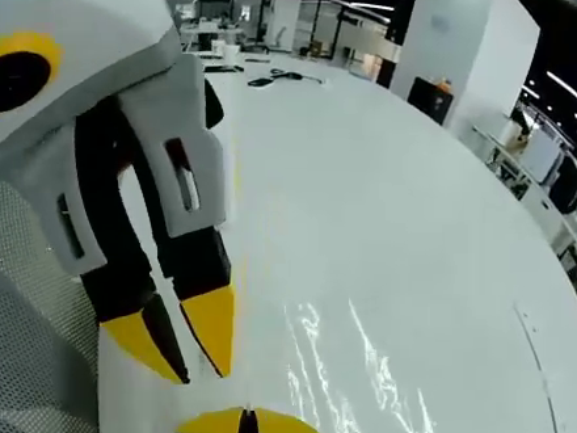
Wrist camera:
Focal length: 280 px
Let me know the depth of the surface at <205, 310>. ~10.2 centimetres.
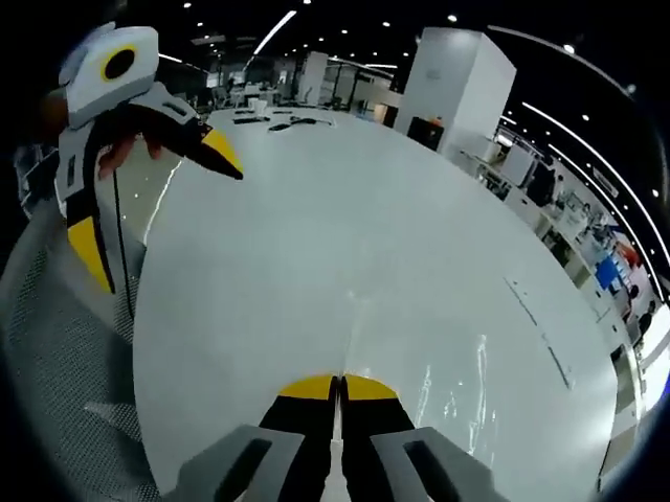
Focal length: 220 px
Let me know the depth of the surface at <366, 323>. ~22.7 centimetres.
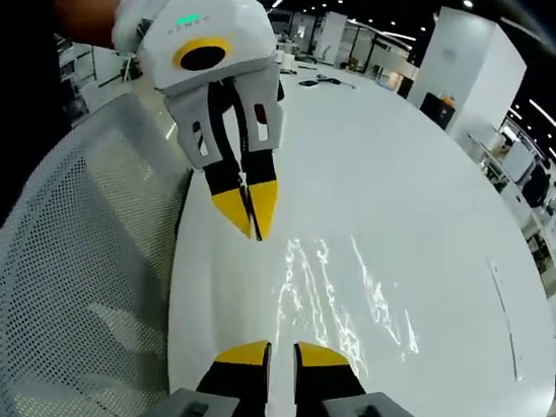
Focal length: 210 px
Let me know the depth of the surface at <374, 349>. ~17.2 centimetres.
